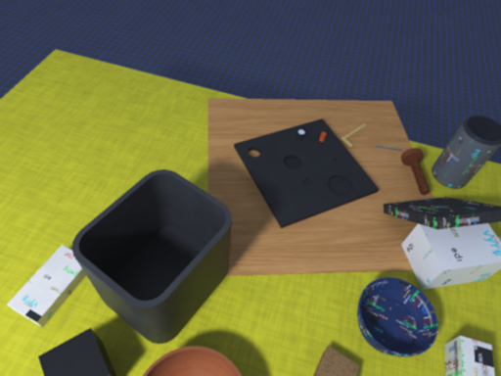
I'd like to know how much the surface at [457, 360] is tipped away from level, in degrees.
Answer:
89
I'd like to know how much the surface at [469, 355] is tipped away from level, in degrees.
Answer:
0
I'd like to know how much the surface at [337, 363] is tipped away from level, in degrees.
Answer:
22
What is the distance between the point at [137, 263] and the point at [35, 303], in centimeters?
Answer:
13.3
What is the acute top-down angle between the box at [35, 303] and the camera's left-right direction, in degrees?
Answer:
64
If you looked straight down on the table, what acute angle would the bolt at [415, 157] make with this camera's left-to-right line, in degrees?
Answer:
89
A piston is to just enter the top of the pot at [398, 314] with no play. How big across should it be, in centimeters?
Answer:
9.9
